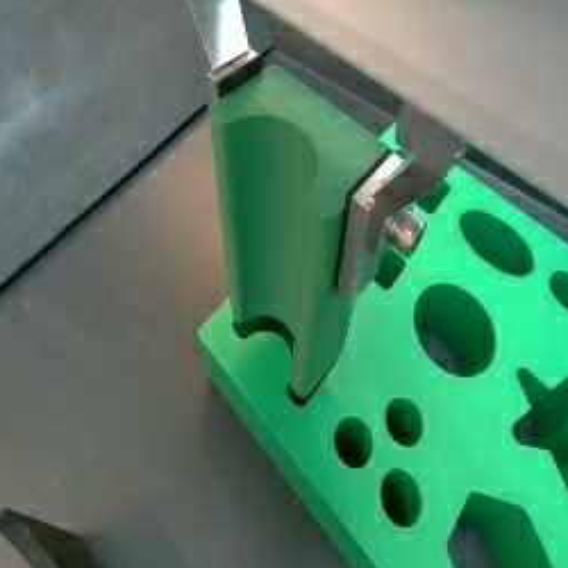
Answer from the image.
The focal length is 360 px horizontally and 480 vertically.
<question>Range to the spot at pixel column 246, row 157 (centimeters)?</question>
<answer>Around 14.1cm.</answer>
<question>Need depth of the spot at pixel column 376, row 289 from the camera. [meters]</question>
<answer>The depth is 0.244m.</answer>
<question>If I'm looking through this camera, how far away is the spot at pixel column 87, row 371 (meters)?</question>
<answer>Roughly 0.265m from the viewpoint.</answer>
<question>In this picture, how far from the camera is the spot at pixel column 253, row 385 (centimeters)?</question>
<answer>The camera is 21.2cm from the spot at pixel column 253, row 385.</answer>
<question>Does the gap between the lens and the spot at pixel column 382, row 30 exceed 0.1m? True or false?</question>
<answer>false</answer>
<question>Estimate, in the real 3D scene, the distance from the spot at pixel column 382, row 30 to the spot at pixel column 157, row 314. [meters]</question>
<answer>I'd say 0.255m.</answer>
